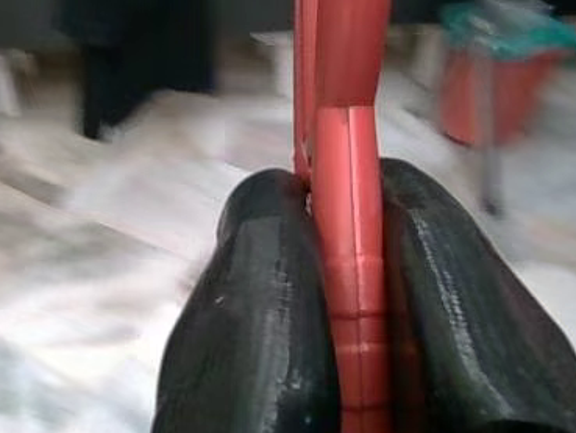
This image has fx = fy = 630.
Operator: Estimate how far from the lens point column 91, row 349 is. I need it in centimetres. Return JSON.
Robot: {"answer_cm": 101.0}
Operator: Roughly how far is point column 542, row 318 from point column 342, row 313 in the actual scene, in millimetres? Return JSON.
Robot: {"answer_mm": 20}
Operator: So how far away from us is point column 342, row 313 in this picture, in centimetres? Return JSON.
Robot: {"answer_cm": 7.3}
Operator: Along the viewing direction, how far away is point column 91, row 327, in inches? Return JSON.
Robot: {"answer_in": 41.0}
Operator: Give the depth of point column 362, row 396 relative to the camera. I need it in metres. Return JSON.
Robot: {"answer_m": 0.072}
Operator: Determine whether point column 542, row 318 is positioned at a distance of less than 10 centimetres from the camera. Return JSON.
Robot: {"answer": true}
